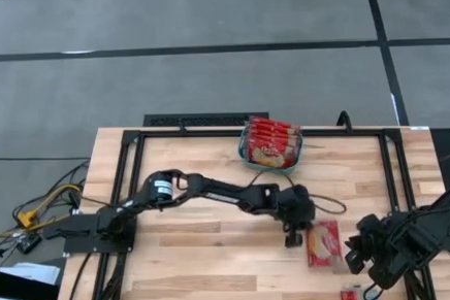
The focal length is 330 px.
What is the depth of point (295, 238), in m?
0.947
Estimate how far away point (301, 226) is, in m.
0.987
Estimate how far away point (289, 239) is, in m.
0.956
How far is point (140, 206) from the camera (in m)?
0.806
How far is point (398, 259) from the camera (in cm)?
70.4
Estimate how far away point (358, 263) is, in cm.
79.8
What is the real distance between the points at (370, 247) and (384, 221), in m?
0.093
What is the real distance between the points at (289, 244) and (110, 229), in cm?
49.7
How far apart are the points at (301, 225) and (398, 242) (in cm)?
32.4
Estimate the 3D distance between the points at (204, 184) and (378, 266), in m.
0.428
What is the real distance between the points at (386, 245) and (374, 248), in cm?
3.7
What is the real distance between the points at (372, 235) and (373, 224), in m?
0.029
